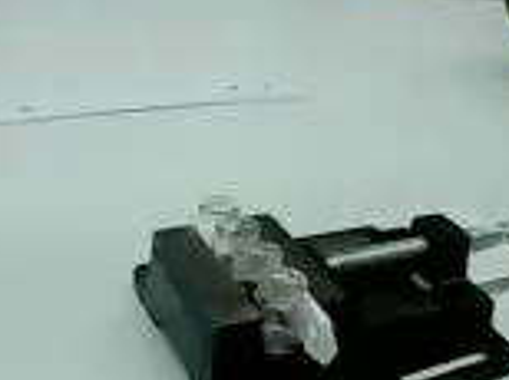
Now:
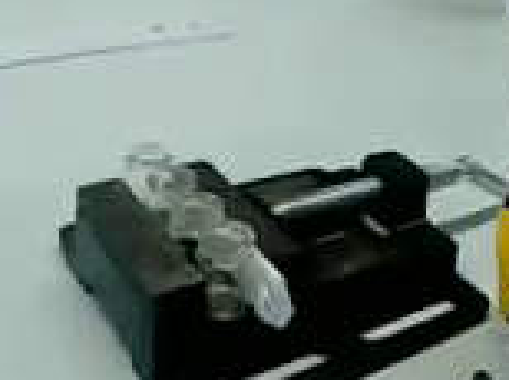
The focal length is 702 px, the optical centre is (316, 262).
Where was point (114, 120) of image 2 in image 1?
[186, 171]
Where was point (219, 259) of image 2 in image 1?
[275, 300]
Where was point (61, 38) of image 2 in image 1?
[141, 90]
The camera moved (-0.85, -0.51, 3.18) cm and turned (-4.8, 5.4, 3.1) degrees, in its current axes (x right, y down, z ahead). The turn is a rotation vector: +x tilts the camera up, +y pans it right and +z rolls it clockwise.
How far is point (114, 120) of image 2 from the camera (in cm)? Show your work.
Match in image 1: (186, 171)
Lens distortion: too large to triangulate
Depth ≈ 42.6 cm
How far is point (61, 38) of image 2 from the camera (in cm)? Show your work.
Match in image 1: (141, 90)
Lens distortion: too large to triangulate
Depth ≈ 55.2 cm
